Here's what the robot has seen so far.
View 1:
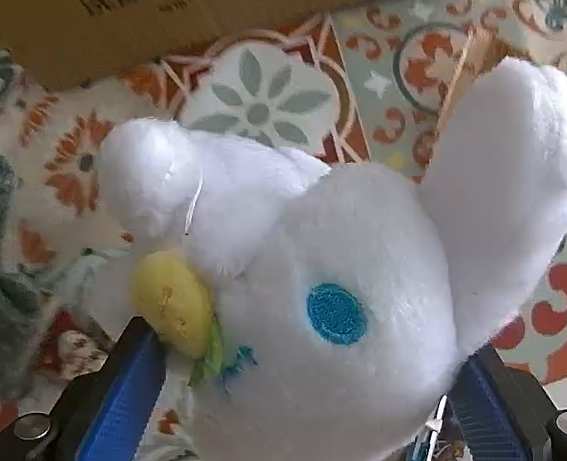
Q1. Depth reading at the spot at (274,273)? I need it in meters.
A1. 0.097 m.

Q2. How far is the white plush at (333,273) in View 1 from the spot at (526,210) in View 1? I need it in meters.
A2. 0.037 m.

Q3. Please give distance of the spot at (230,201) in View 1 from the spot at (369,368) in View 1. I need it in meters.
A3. 0.043 m.

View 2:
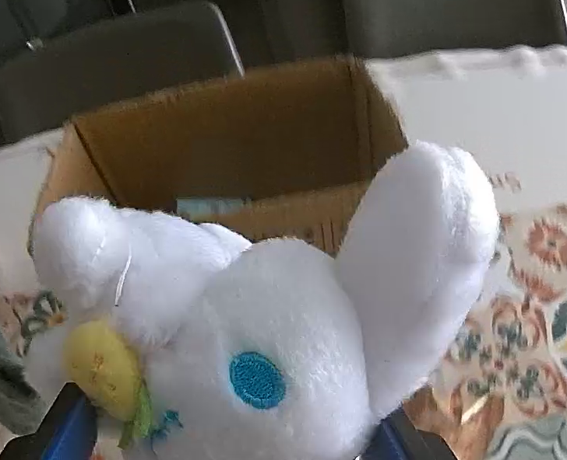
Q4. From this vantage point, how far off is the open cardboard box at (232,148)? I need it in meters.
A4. 0.390 m.

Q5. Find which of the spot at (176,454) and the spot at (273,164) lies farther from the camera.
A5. The spot at (273,164).

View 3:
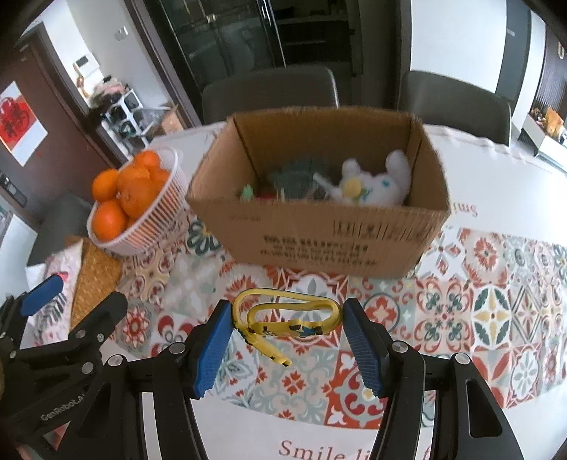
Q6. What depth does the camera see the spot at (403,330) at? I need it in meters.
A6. 0.229 m.

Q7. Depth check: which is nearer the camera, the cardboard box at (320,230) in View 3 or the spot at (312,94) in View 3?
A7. The cardboard box at (320,230) in View 3.

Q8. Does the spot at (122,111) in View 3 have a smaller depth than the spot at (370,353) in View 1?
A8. No.

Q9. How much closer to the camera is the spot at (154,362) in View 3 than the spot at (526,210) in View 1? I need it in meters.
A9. 0.026 m.

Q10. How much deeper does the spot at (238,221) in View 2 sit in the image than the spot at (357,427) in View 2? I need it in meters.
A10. 0.158 m.

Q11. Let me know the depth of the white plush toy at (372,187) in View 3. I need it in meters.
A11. 0.255 m.

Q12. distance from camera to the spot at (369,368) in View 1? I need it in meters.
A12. 0.091 m.

